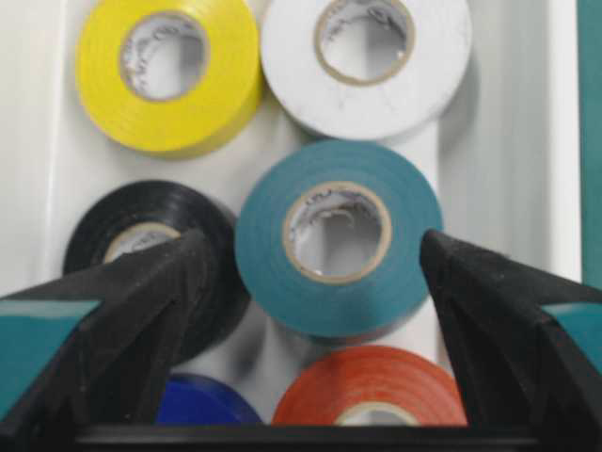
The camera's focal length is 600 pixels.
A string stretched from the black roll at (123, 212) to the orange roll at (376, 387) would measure 0.11 m.
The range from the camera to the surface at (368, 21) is 0.23 m.
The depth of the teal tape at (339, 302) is 0.21 m.
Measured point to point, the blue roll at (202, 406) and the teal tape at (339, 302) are 0.06 m apart.
